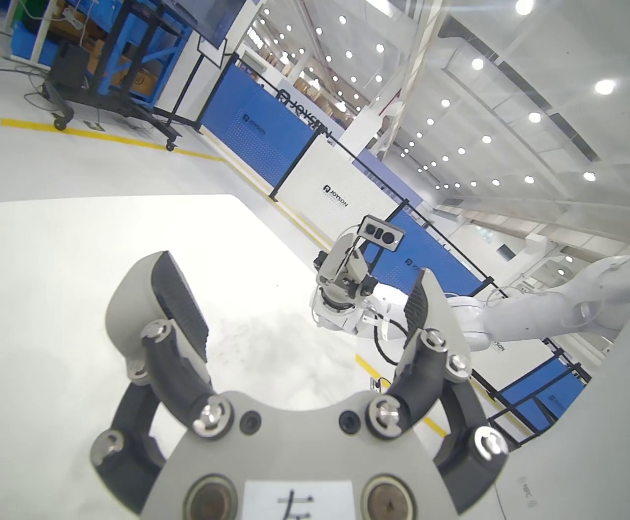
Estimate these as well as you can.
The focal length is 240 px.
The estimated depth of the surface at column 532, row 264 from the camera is 5.2 m.
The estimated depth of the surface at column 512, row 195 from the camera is 6.2 m.
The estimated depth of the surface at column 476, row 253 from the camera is 6.2 m.
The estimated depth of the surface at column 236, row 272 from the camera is 0.5 m.
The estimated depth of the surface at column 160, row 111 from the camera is 2.6 m.
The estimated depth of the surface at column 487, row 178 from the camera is 6.4 m.
